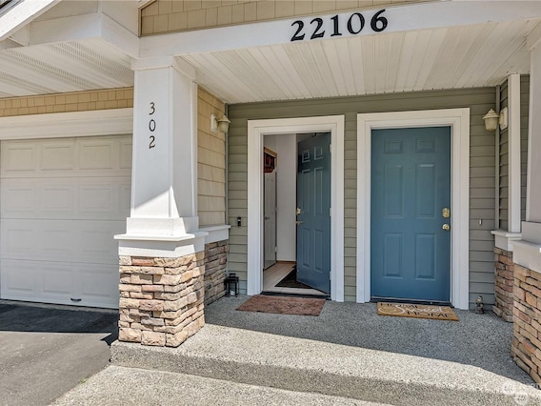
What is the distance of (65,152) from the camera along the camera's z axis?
14.2 feet

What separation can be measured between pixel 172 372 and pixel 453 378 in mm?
1937

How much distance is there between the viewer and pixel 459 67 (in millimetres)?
3091

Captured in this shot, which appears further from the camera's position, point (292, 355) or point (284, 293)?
point (284, 293)

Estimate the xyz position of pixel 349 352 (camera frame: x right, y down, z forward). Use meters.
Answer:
(0.58, 1.10, 2.67)

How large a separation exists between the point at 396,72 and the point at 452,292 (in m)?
2.26

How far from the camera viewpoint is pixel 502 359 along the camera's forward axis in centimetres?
252

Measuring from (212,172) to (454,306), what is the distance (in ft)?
9.38

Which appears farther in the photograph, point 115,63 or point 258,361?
point 115,63

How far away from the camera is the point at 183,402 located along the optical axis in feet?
7.62

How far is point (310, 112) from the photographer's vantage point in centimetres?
408

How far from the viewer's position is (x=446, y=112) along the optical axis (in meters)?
3.70

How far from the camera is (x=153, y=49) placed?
9.59 ft

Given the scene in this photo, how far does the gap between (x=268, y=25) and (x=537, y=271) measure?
2.46 meters

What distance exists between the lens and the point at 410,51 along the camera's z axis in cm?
280

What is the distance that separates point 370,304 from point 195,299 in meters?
1.87

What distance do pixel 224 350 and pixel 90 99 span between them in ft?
10.0

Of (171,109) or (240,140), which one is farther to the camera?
(240,140)

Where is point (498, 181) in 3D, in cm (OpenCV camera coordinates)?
(224, -21, 355)

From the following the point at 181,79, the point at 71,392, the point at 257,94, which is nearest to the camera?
the point at 71,392

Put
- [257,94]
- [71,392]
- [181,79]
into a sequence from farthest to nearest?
[257,94] → [181,79] → [71,392]

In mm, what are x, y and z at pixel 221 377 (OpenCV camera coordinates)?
(-351, 1254, 2601)

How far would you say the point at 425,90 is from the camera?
375cm
